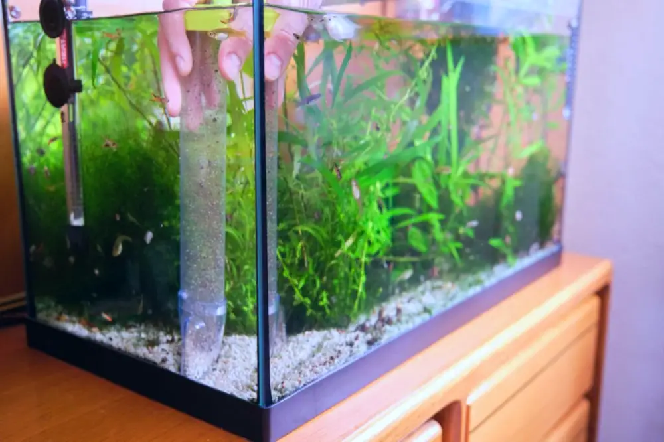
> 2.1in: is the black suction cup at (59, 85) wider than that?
no
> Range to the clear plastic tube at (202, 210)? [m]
0.676m
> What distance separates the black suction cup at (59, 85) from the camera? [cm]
74.8cm
